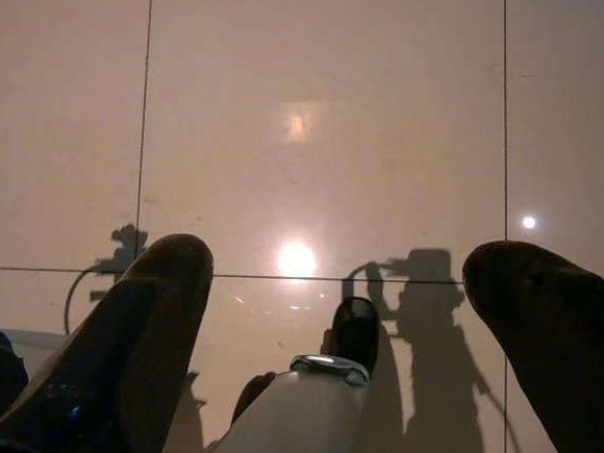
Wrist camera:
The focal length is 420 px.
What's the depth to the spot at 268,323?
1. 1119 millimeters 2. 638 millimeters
2
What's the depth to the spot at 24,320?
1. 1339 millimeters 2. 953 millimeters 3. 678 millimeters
3
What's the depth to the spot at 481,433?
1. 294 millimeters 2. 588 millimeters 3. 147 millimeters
2
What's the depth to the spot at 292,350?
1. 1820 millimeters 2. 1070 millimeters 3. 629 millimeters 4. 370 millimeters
3
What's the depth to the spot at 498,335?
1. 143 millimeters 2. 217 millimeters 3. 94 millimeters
3
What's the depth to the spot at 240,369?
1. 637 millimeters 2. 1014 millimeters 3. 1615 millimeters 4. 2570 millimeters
1
